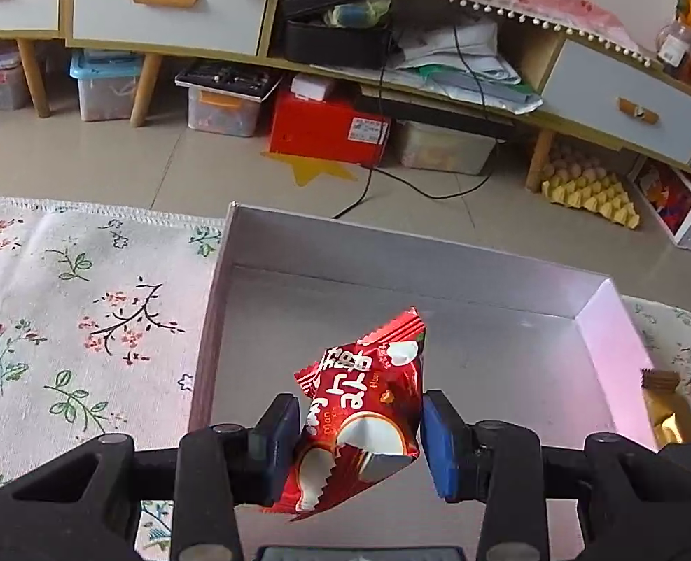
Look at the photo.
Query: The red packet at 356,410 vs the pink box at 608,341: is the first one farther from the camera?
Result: No.
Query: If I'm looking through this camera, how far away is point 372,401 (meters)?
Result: 0.138 meters.
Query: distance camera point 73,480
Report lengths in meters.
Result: 0.080 meters.
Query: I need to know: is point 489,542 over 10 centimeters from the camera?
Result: No.
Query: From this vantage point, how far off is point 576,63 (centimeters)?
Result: 87.2 centimeters.
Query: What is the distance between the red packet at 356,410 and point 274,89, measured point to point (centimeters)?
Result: 94.2 centimeters.
